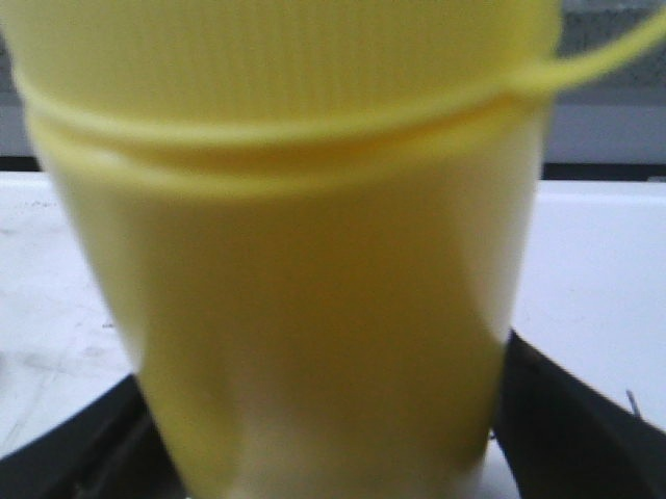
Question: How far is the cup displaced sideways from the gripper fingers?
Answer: 0.009 m to the left.

